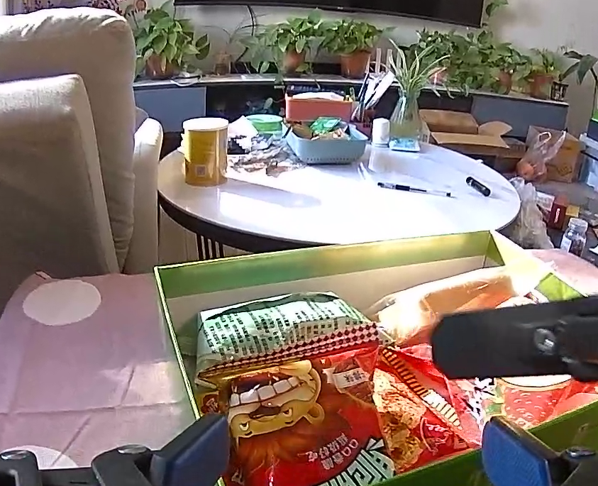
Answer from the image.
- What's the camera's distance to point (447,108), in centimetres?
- 256.2 cm
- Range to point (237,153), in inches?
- 43.2 in
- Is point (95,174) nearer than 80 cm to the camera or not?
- yes
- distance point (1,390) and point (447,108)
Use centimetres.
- 256.2 cm
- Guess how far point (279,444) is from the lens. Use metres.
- 0.216 m
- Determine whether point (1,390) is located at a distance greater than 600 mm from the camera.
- no
